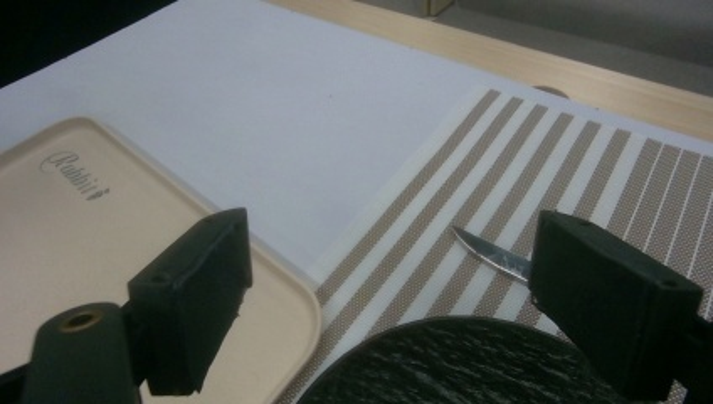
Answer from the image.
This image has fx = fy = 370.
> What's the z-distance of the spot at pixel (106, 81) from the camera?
43.8 centimetres
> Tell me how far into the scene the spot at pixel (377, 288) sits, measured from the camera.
24.2 centimetres
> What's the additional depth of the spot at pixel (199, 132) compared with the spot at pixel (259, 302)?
12.2 centimetres
